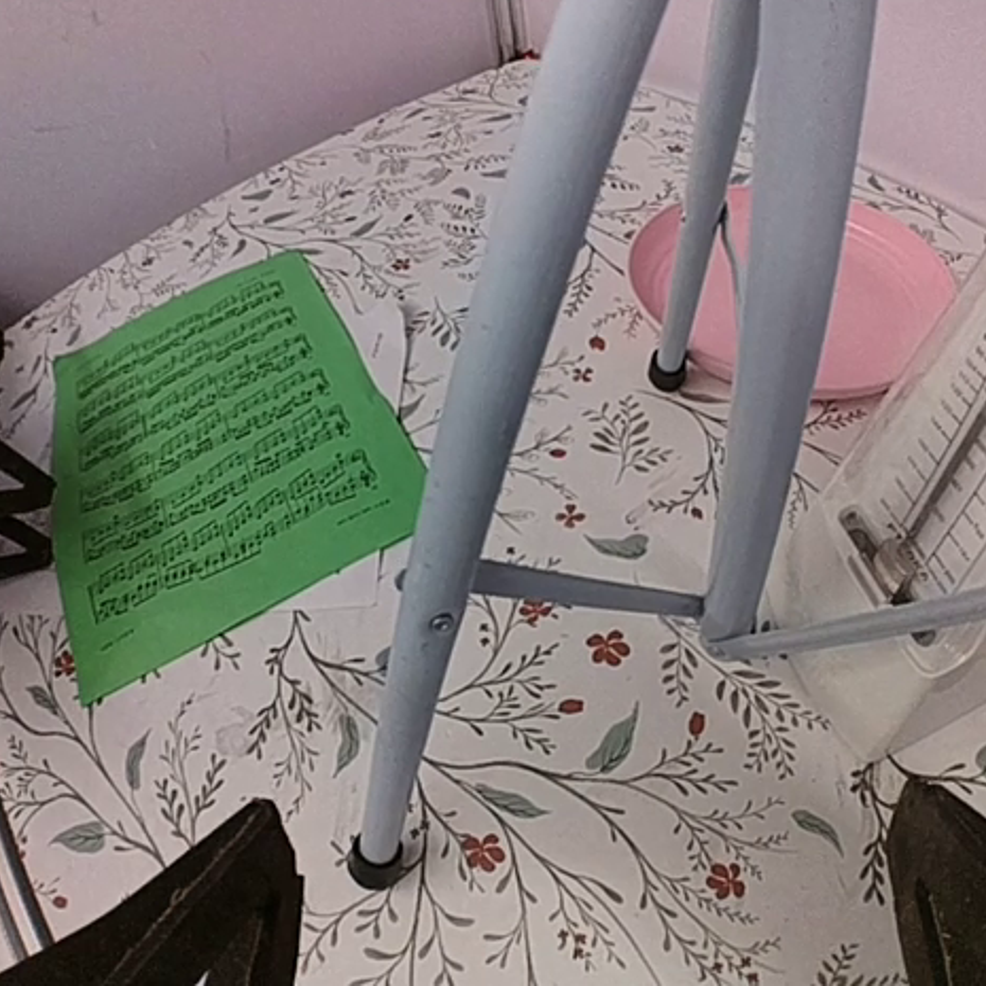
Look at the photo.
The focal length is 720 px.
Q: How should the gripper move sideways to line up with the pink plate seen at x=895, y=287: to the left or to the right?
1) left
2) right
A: 2
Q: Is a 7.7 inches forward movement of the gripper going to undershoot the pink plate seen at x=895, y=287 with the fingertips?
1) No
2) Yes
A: 2
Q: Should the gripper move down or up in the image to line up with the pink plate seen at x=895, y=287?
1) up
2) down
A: 1
